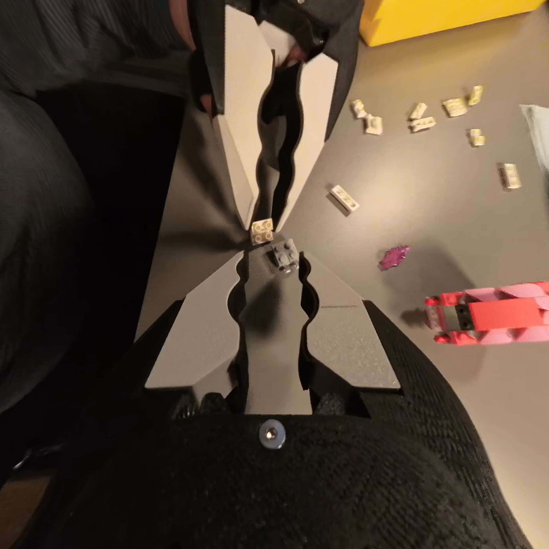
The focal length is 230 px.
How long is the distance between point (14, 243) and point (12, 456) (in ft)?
0.725

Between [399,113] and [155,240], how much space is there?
0.280 m

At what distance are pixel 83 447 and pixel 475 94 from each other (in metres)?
0.374

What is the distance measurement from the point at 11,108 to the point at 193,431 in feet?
0.905

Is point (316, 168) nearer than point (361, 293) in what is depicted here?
No

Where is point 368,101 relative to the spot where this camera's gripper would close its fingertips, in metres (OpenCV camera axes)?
(0.089, -0.149, 0.064)

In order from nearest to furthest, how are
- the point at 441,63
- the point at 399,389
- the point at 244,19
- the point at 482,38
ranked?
the point at 399,389 < the point at 244,19 < the point at 441,63 < the point at 482,38

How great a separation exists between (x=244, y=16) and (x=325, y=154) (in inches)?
4.29

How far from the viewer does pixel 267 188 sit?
18.1cm

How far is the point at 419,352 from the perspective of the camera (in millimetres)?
73

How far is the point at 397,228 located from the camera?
0.616 ft

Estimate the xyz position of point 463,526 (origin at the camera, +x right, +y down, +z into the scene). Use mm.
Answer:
(32, 42, 39)

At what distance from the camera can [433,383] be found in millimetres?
64

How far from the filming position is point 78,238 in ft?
0.652

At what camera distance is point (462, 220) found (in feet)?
0.652

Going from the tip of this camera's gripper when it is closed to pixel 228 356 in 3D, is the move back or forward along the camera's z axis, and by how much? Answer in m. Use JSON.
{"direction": "back", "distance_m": 0.082}

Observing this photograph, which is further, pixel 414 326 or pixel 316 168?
pixel 316 168

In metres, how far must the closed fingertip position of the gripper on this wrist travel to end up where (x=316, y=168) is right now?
0.091

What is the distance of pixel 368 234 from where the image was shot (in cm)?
18.3

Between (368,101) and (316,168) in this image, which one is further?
(368,101)

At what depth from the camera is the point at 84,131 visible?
23.0cm

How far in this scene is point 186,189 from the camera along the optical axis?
0.559ft

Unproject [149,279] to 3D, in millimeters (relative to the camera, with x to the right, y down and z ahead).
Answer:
(-82, 3, 151)

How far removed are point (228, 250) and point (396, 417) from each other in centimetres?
13.5

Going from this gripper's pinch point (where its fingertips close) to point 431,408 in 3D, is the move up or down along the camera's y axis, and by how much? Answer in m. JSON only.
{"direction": "down", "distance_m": 0.047}

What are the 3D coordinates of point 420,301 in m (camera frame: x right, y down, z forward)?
(0.111, 0.021, 0.175)

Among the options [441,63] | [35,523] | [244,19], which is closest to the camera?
[35,523]
